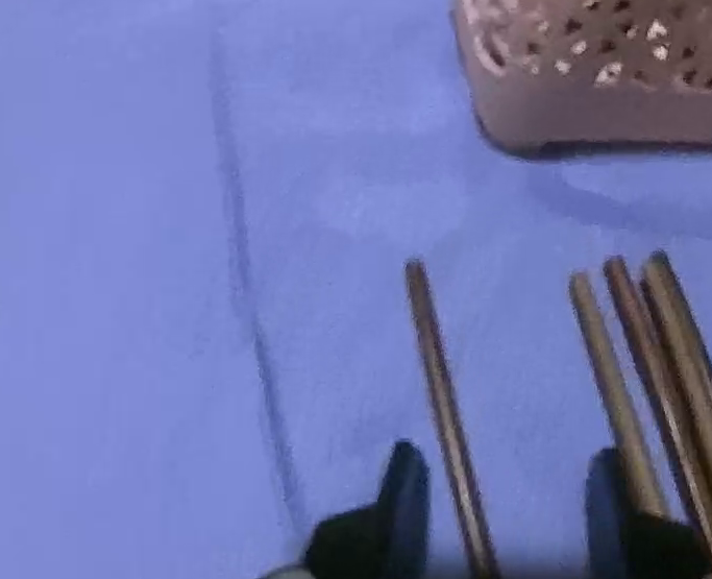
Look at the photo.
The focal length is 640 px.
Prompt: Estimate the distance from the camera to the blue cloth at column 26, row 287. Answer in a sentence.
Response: The camera is 15.6 centimeters from the blue cloth at column 26, row 287.

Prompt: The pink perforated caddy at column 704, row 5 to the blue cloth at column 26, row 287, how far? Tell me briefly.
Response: Roughly 18.2 centimeters in a straight line.

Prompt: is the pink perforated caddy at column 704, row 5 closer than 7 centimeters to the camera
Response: no

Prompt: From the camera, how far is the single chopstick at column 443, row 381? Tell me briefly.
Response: 13.6 centimeters, roughly.

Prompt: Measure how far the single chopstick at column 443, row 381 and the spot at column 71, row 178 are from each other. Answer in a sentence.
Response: They're about 12.2 centimeters apart.

